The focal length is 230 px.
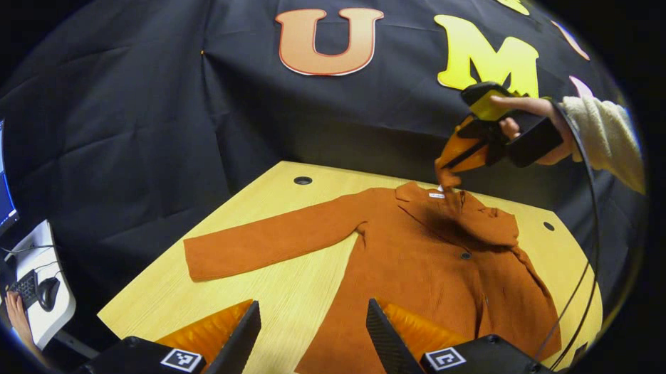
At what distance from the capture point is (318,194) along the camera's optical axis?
582 mm

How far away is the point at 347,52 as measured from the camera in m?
0.519

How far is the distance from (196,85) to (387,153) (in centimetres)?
65.9

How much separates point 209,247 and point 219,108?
54.1cm

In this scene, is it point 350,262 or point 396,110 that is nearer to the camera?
point 350,262

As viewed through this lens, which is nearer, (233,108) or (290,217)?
(290,217)

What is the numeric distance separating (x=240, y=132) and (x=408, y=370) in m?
0.790

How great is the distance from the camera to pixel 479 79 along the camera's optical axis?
45.5cm

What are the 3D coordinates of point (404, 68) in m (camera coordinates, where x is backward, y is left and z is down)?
(-0.506, -0.191, -0.358)

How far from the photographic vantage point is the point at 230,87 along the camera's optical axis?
0.625 metres

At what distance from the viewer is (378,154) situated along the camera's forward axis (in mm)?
661

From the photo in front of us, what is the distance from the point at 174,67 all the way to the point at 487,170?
103.1 cm

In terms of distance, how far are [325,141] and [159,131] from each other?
533mm

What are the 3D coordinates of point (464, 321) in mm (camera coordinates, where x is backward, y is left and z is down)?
(-227, -192, 204)

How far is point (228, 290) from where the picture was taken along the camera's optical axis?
272mm

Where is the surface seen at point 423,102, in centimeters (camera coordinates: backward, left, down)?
(-52.9, -23.8, -25.7)

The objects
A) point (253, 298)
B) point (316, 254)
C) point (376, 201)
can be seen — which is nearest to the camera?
point (253, 298)

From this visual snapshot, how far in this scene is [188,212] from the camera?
0.704m

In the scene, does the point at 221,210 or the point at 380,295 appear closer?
the point at 380,295

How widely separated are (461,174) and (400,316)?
0.632 m

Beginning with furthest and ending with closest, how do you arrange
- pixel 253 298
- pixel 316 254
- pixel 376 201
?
pixel 376 201 > pixel 316 254 > pixel 253 298

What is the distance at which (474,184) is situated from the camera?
24.24 inches

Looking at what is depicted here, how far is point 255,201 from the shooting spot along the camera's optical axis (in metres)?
0.533
